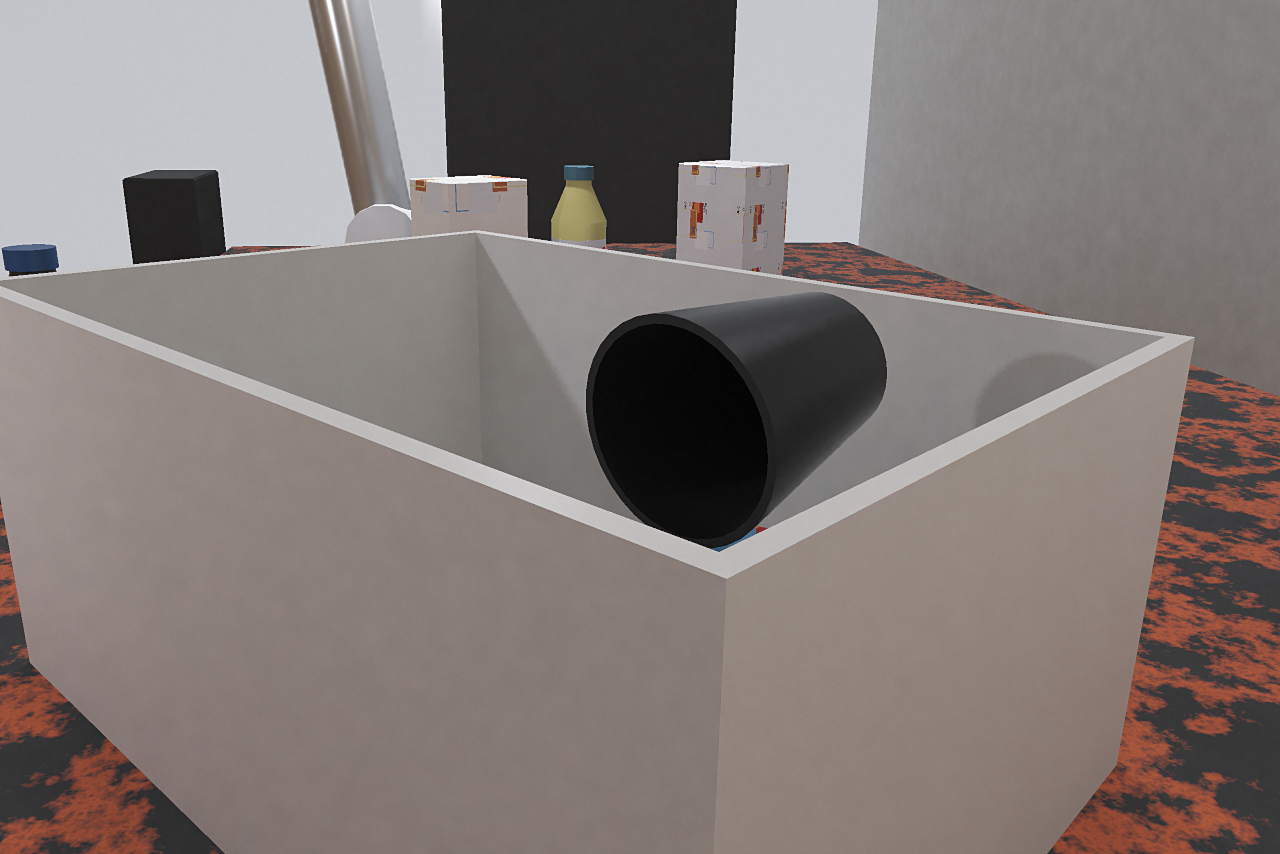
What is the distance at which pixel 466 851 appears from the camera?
0.24 metres

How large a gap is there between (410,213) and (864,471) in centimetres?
70.4

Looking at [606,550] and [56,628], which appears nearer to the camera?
[606,550]

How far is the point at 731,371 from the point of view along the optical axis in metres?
0.37

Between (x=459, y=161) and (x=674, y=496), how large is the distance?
1.94 metres

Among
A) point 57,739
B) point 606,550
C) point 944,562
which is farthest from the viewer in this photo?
point 57,739

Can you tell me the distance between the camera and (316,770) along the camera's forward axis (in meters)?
0.29

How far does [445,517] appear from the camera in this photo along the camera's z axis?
21.9 centimetres

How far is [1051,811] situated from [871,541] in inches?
7.91

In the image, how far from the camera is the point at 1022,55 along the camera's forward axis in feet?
12.93

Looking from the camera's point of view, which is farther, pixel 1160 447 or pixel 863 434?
pixel 863 434

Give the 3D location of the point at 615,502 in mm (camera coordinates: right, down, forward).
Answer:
(-13, 40, 554)

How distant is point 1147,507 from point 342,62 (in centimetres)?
84.6

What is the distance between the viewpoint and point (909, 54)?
485.3cm

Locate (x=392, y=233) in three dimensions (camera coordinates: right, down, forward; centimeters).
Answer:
(-24.0, -18.8, 101.0)

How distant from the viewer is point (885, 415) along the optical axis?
0.43m

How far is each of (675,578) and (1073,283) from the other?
3869mm

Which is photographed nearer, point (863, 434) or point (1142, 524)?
point (1142, 524)

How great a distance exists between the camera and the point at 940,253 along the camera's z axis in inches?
182.63

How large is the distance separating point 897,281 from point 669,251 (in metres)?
0.41

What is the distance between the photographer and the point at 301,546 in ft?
0.87

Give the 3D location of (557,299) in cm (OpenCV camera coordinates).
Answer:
(-4.4, -6.8, 55.1)

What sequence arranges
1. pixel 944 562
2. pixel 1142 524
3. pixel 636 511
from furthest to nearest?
pixel 1142 524 → pixel 636 511 → pixel 944 562
